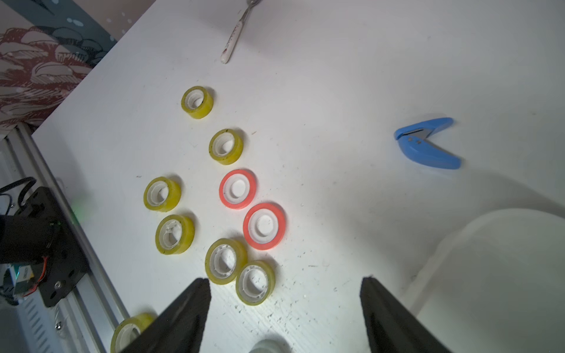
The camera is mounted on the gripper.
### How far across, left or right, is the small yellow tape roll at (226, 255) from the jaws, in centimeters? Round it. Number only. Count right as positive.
-7

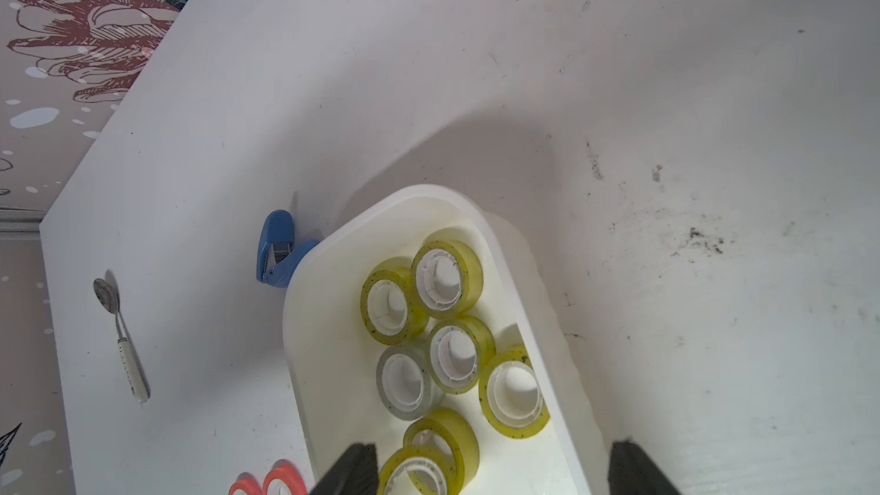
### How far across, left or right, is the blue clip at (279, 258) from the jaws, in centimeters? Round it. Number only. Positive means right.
-18

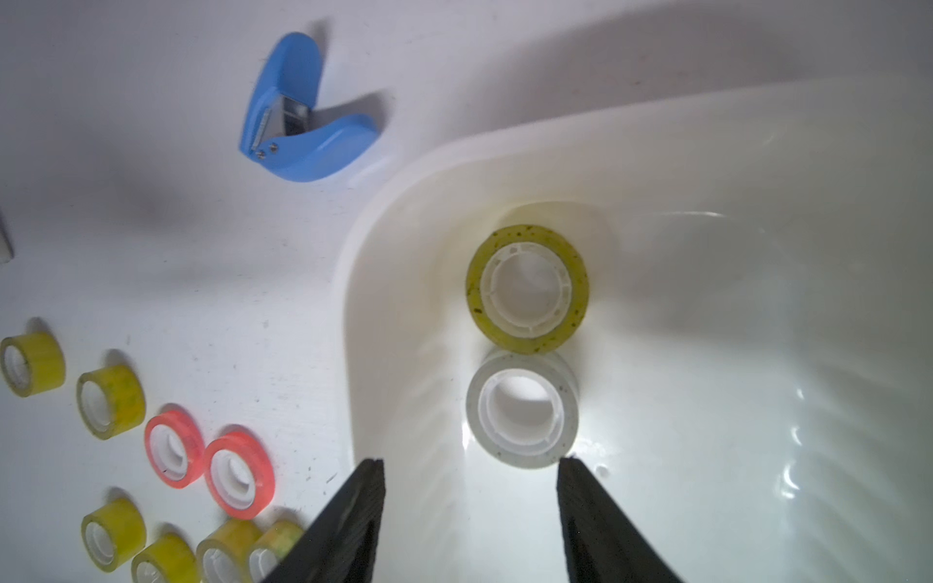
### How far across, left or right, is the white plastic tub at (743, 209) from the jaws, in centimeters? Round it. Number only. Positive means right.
+10

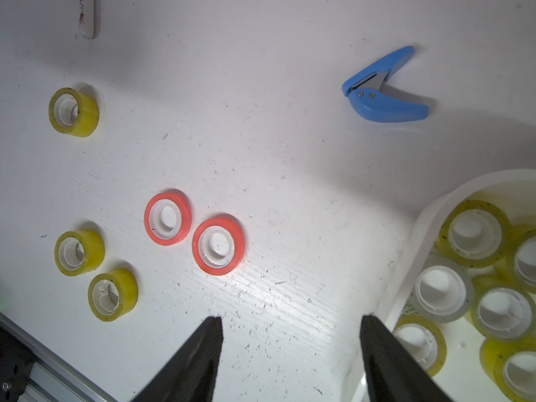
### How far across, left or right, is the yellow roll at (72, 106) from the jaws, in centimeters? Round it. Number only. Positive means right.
-25

